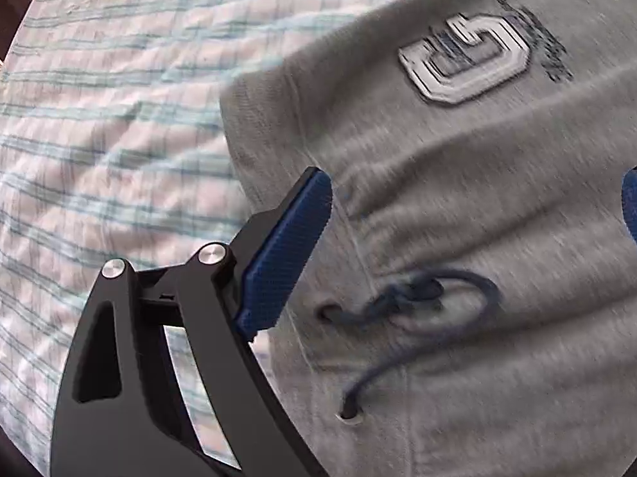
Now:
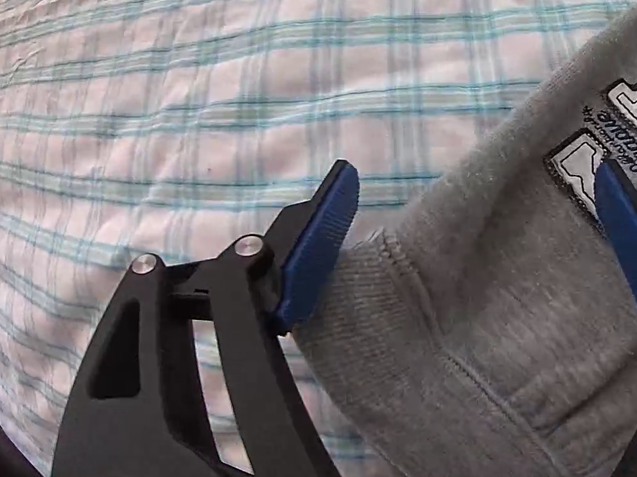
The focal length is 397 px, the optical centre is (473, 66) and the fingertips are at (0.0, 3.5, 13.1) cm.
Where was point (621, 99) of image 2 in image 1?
[455, 23]
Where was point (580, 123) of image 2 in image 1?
[422, 34]
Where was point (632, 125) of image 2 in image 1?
[458, 38]
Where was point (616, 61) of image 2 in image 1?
[455, 1]
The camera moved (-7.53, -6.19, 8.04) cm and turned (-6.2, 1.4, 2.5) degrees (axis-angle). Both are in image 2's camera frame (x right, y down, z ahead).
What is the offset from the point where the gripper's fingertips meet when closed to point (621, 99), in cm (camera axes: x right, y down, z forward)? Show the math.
Match in image 1: (455, 23)
Lens distortion: small
With the camera's turn undone = (455, 23) rotated by (6.2, -1.4, -2.5) degrees = (442, -20)
Shift in x = 442 − 621 = -179 px
Pixels from centre = 442 − 473 = -31 px
Depth = (focal length × move right − pixels from centre × move ahead) ÷ shift = (397 × (-7.53) − (-31) × 8.04) ÷ (-179) = (-2989.41 − (-249.24)) ÷ (-179) = -2740.17 ÷ (-179) = 15.3 cm
Right of the camera ≈ 6.0 cm
Down from the camera ≈ 1.3 cm
Offset = (right, down, depth) − fingertips = (6.0, 1.3, 15.3) − (0.0, 3.5, 13.1) = (6.0, -2.2, 2.2) cm
Between the fingers? no
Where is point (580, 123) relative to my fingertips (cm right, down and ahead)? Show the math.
Match in image 1: (422, 34)
Lens distortion: small
With the camera's turn undone = (422, 34) rotated by (6.2, -1.4, -2.5) degrees = (409, -7)
Shift in x = 409 − 580 = -171 px
Pixels from centre = 409 − 473 = -64 px
Depth = (focal length × move right − pixels from centre × move ahead) ÷ shift = (397 × (-7.53) − (-64) × 8.04) ÷ (-171) = (-2989.41 − (-514.56)) ÷ (-171) = -2474.85 ÷ (-171) = 14.5 cm
Right of the camera ≈ 4.1 cm
Down from the camera ≈ 2.2 cm
Offset = (right, down, depth) − fingertips = (4.1, 2.2, 14.5) − (0.0, 3.5, 13.1) = (4.1, -1.3, 1.4) cm
Between the fingers? no
